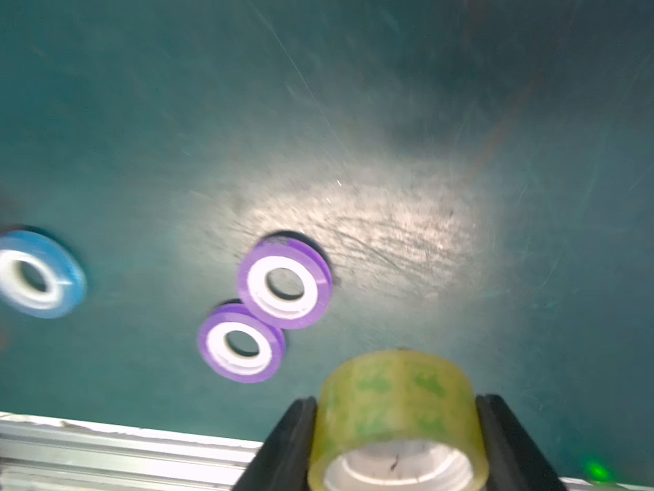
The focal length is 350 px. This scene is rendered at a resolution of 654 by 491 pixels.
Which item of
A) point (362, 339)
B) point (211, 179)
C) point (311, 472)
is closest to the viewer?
point (311, 472)

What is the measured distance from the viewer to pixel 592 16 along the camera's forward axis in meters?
0.125

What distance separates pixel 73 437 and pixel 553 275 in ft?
1.215

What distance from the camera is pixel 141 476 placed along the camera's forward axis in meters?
0.323

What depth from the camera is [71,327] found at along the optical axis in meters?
0.264

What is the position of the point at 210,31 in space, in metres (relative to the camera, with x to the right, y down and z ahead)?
(-0.051, -0.090, 0.164)

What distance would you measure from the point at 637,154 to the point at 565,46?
2.35 inches

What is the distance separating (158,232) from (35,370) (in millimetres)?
159

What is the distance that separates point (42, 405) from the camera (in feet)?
1.002

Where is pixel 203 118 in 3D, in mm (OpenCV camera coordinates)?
(-59, -59, 182)

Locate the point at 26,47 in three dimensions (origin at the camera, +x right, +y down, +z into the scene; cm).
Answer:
(-14.0, -8.8, 18.8)

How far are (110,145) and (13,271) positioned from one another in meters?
0.110

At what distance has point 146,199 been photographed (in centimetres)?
20.9

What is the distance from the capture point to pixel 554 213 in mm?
160

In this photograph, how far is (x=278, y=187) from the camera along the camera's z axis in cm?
18.9

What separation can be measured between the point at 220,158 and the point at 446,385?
0.510 feet

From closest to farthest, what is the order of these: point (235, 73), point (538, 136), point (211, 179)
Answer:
point (538, 136)
point (235, 73)
point (211, 179)

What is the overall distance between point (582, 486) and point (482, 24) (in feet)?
0.980

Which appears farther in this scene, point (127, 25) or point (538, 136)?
point (127, 25)

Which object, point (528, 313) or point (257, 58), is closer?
point (257, 58)

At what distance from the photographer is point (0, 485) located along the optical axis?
14.25 inches

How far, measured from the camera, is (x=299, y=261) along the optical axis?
7.75 inches
